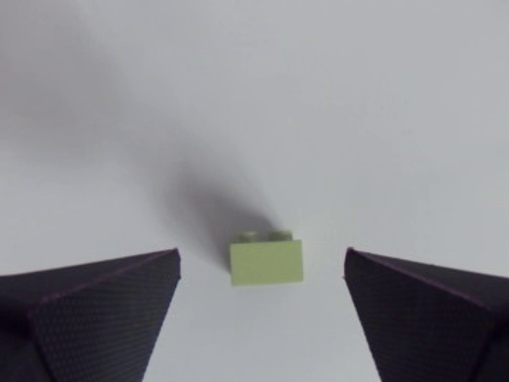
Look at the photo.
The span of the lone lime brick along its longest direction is 3.1 cm.
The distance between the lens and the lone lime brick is 13.3 cm.
